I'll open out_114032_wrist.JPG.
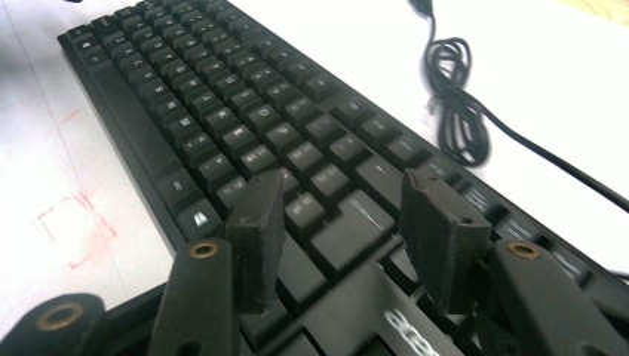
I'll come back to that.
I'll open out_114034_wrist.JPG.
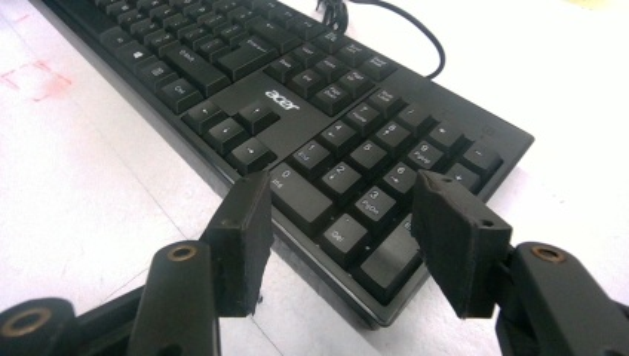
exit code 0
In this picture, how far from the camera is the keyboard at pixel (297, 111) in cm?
about 17.4 centimetres
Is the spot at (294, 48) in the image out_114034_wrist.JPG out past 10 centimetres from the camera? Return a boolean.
true
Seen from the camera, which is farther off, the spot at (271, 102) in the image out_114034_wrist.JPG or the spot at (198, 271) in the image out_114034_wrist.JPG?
the spot at (271, 102) in the image out_114034_wrist.JPG
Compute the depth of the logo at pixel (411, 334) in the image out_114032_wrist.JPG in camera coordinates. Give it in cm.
about 11.5 centimetres
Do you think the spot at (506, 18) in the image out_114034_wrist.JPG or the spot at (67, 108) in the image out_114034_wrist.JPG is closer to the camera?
the spot at (67, 108) in the image out_114034_wrist.JPG
